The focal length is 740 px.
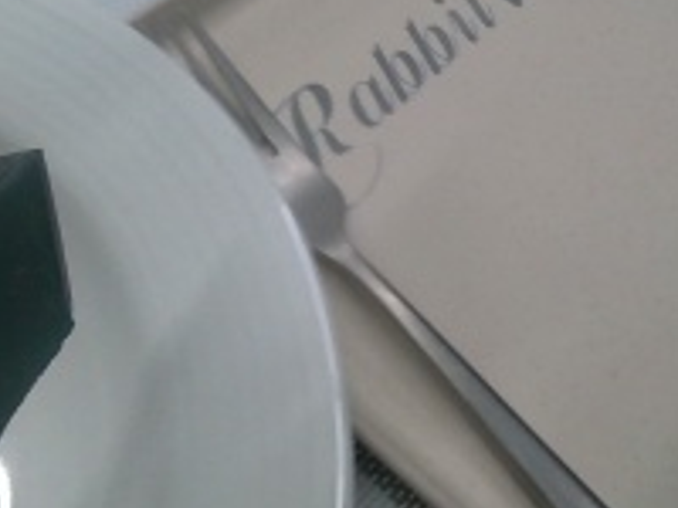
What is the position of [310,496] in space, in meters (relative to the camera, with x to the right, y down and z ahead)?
(-0.004, 0.038, 0.116)

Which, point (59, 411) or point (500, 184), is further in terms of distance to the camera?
point (500, 184)

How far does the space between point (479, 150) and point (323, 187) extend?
42 mm

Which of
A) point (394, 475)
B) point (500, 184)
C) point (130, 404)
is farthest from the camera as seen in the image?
point (500, 184)

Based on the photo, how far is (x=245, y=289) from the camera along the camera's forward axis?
0.428 feet

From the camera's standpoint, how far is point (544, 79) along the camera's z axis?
0.643 feet

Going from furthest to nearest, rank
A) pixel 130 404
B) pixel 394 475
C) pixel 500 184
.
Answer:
pixel 500 184, pixel 394 475, pixel 130 404

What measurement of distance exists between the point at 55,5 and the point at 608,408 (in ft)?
0.47

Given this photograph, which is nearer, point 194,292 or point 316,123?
point 194,292

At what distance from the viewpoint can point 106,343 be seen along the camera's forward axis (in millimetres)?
137

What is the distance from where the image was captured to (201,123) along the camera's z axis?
143 millimetres

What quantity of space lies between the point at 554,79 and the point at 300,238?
10.2cm

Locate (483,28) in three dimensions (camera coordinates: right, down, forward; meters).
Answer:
(0.041, -0.063, 0.202)

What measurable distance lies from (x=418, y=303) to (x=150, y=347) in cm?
6.2

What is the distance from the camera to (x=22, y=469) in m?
0.14

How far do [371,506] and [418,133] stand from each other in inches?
3.57

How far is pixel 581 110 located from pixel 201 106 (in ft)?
0.34

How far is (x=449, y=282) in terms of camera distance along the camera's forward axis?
6.62 inches

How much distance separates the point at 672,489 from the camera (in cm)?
15.2

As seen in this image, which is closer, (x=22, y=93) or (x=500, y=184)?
(x=22, y=93)

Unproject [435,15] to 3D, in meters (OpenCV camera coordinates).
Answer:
(0.027, -0.067, 0.202)

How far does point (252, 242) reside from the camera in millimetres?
134

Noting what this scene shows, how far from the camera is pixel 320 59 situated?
19.3cm
